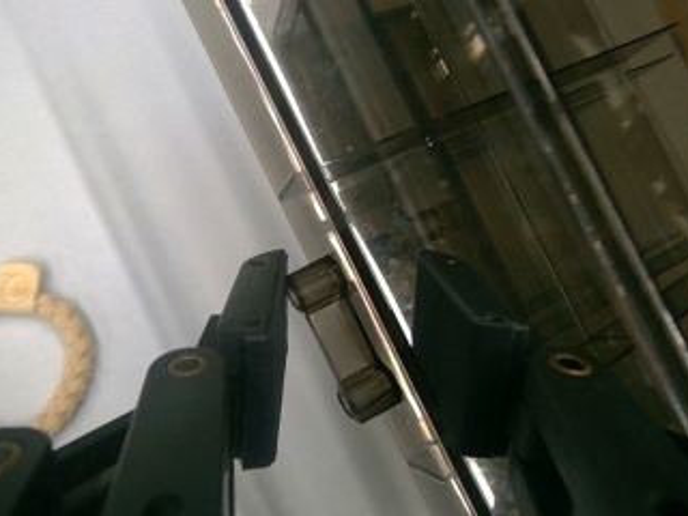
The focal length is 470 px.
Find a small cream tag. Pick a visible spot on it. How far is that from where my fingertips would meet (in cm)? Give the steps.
Where the fingertips would meet: at (350, 285), depth ~ 11.2 cm
Small cream tag: at (18, 276), depth ~ 15.9 cm
Ahead = object depth - fingertip depth = 15.9 - 11.2 = 4.7 cm
Right of the fingertips ~ -11.0 cm
Down from the fingertips ~ 0.0 cm
Straight-line distance = sqrt(ahead**2 + right**2 + down**2) = sqrt(4.7**2 + (-11.0)**2 + 0.0**2) = 12.0 cm
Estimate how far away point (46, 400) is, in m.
0.159
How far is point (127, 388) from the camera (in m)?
0.166
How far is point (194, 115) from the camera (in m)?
0.191
